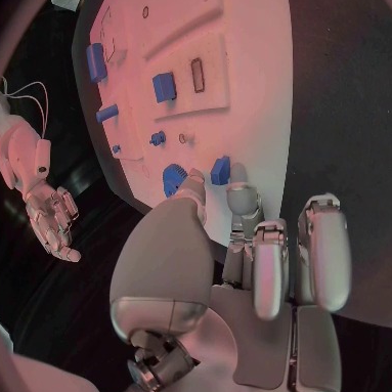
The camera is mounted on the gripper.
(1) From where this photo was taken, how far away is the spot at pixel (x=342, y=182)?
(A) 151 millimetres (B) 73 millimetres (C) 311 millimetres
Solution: B
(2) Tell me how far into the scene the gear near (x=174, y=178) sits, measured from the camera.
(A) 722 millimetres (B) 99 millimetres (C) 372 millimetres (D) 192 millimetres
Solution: D
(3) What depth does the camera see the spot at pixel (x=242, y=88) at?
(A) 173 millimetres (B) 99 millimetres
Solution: B
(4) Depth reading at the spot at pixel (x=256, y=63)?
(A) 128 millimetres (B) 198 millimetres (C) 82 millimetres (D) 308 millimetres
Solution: C
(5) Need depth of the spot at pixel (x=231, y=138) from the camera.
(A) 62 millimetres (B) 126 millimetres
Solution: B
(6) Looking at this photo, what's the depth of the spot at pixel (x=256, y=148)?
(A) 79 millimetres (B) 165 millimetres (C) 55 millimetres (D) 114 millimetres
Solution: D
